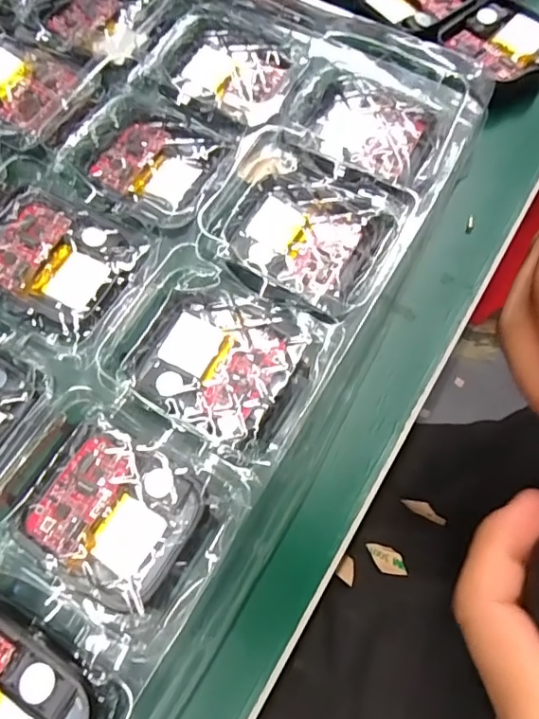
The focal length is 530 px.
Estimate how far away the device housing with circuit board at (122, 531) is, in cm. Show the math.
Opposite edges: (46, 470), (187, 564)
Real size: about 4.2 cm
Apparent size = sqrt((187 - 46)^2 + (564 - 470)^2) = 169 px
Distance = focal length * real size / apparent size = 530 * 4.2 / 169 = 13.2 cm
